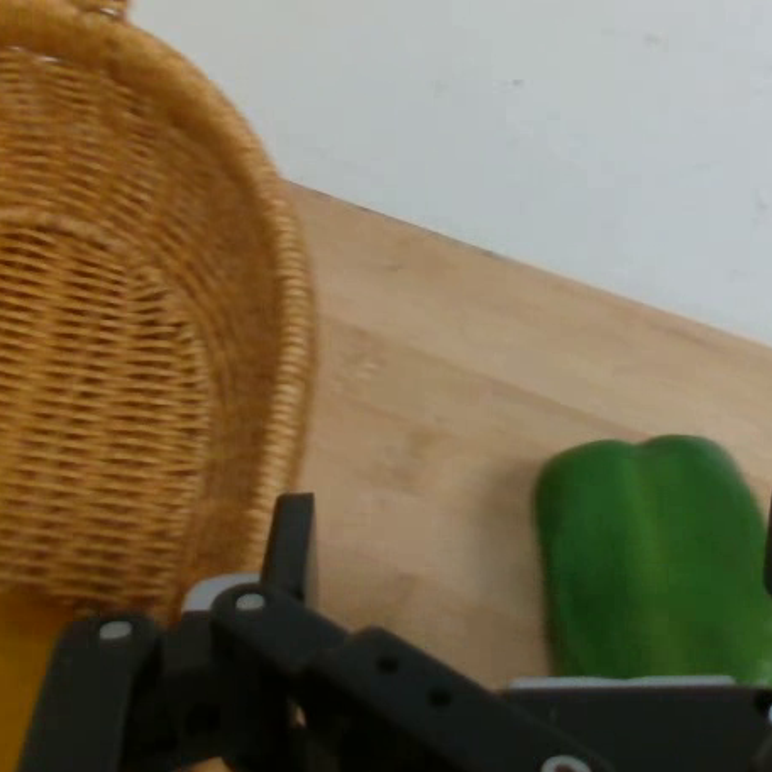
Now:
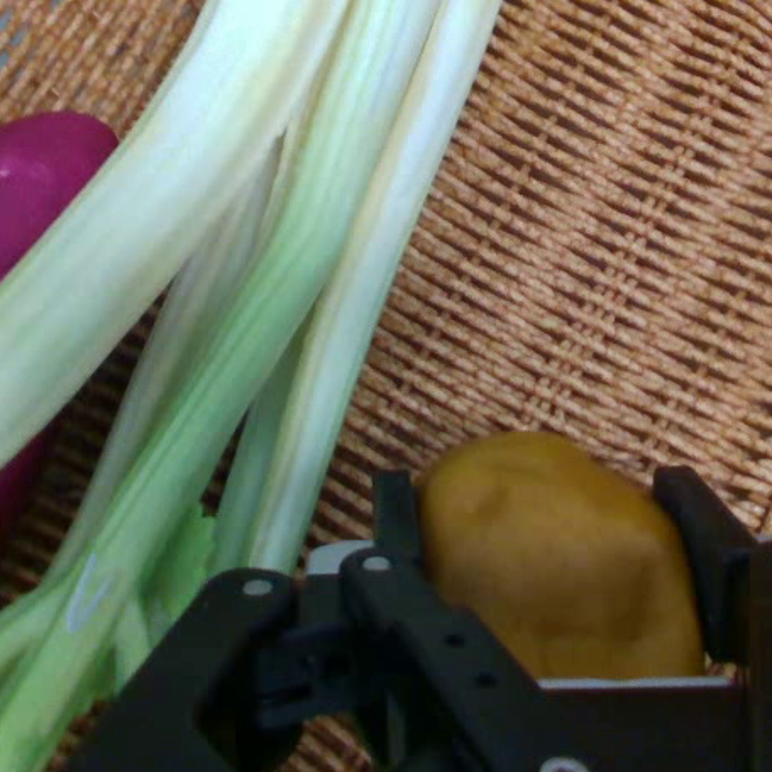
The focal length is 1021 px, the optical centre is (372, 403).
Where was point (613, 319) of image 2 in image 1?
[45, 507]
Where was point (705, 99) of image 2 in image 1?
[81, 339]
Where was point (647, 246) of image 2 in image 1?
[63, 449]
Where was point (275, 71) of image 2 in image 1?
out of view
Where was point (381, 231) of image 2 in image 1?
out of view
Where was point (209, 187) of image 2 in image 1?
out of view
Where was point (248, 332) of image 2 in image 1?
out of view
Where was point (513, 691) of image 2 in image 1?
on the gripper
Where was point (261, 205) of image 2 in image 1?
out of view
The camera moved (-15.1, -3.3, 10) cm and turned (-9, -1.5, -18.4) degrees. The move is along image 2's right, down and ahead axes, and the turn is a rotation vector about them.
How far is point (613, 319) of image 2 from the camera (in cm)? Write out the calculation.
Match in image 1: (45, 507)
Lens distortion: small
With the camera's turn undone = (45, 507) rotated by (9, 1.5, 18.4) degrees = (82, 245)
Shift in x = 82 - 613 = -531 px
Pixels from centre = 82 - 372 = -290 px
Depth = (focal length · move right - pixels from centre · move ahead) / shift = (1021 · (-15.1) - (-290) · 10) / (-531) = (-15417.1 - (-2900)) / (-531) = -12517.1 / (-531) = 23.6 cm
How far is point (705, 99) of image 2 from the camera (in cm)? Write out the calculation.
Match in image 1: (81, 339)
Lens distortion: small
With the camera's turn undone = (81, 339) rotated by (9, 1.5, 18.4) degrees = (163, 91)
Shift in x = 163 - 705 = -542 px
Pixels from centre = 163 - 372 = -209 px
Depth = (focal length · move right - pixels from centre · move ahead) / shift = (1021 · (-15.1) - (-209) · 10) / (-542) = (-15417.1 - (-2090)) / (-542) = -13327.1 / (-542) = 24.6 cm
